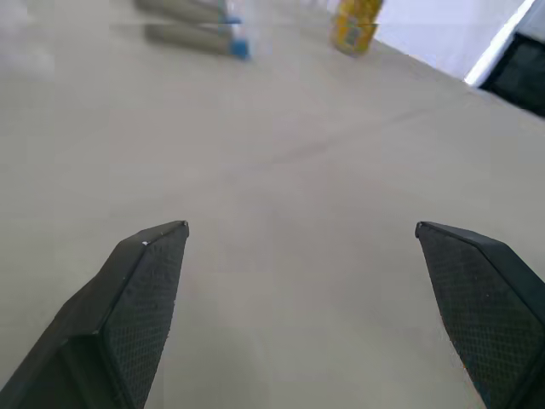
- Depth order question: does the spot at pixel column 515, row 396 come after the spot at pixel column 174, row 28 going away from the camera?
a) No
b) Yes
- a
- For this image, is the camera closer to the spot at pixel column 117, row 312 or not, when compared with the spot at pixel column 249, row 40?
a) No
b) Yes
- b
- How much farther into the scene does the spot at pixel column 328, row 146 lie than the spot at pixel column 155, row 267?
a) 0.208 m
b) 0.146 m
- a
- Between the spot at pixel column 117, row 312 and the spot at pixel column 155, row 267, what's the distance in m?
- 0.017 m
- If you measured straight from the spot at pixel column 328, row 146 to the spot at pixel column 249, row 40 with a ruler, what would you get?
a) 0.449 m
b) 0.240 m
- b
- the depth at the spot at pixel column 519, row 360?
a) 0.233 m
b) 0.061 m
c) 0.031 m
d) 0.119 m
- b
